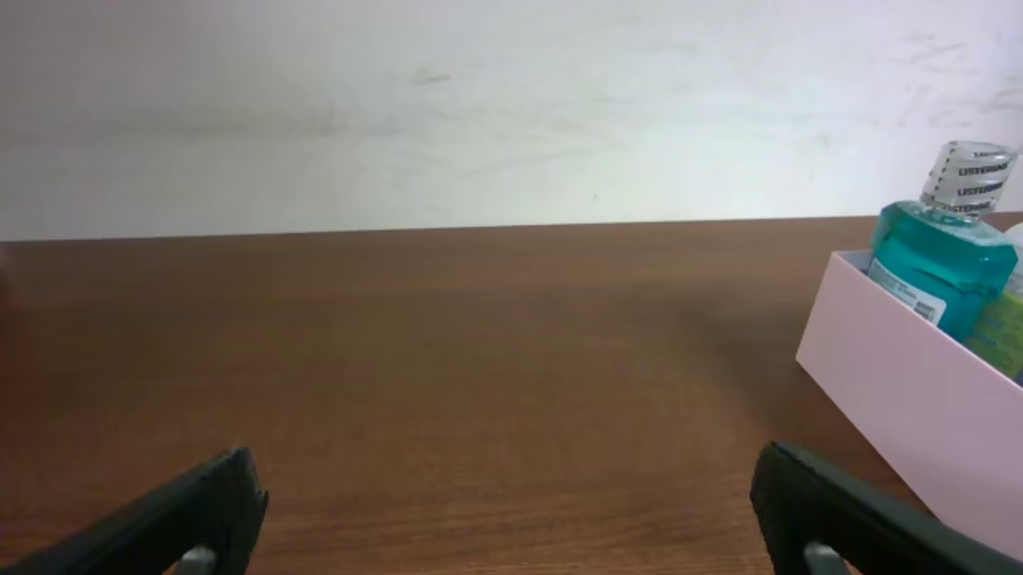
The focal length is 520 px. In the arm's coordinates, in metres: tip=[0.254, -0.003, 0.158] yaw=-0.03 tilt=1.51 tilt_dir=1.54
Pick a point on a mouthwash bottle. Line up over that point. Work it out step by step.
Mouthwash bottle: pixel (943, 264)
Spot straight below the gripper: below the image
Gap right in the image ≈ 0.240 m
Gap up in the image ≈ 0.189 m
Image right, in the arm's axes = (cos(yaw), sin(yaw)) = (cos(-0.03), sin(-0.03)) = (1.000, -0.030)
Image up, in the arm's axes = (-sin(yaw), cos(yaw)) = (0.030, 1.000)
Move = gap right × image right + gap up × image up = 0.240 × (1.000, -0.030) + 0.189 × (0.030, 1.000) = (0.246, 0.182) m
Target = tip + move = (0.254, -0.003) + (0.246, 0.182) = (0.500, 0.179) m
Distance to move = √(0.246² + 0.182²) = 0.306 m
Already lined up (within 0.02 m)? 0.306 ≥ 0.02, so no
